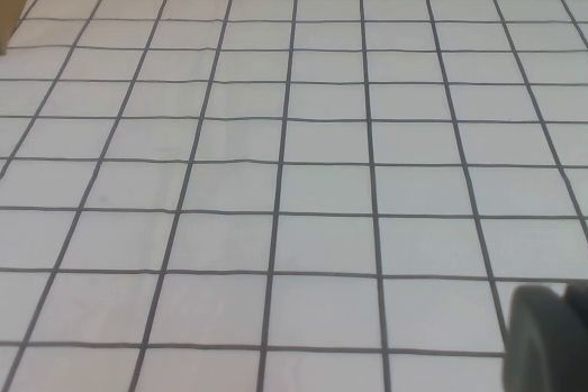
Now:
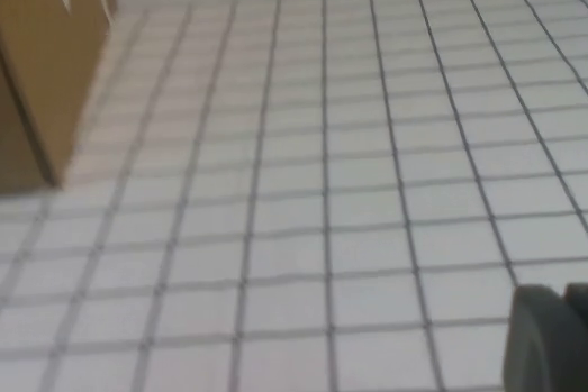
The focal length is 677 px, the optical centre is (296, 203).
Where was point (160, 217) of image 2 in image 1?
[111, 101]
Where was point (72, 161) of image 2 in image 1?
[20, 33]
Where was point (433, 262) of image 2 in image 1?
[392, 174]
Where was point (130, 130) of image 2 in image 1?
[86, 9]
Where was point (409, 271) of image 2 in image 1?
[367, 180]
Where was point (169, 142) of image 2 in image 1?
[127, 25]
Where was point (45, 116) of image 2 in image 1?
out of view
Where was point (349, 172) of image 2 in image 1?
[315, 77]
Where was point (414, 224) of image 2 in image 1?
[377, 135]
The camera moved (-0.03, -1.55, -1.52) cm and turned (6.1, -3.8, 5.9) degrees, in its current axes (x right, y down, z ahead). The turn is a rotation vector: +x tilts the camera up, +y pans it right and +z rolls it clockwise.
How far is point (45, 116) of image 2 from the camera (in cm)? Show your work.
In image 1: out of view, so can't triangulate
Depth ≈ 45.7 cm
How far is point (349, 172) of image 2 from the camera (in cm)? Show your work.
In image 1: (315, 77)
Lens distortion: small
With the camera's turn undone = (315, 77) rotated by (-6.1, 3.8, -5.9) degrees = (350, 146)
Disparity in y = 146 − 172 = -26 px
Pixels from centre = 146 − 203 = -57 px
Depth = (focal length × move down − pixels from centre × move ahead) ÷ disparity = (677 × (-1.55) − (-57) × (-1.52)) ÷ (-26) = (-1049.35 − 86.64) ÷ (-26) = -1135.99 ÷ (-26) = 43.7 cm
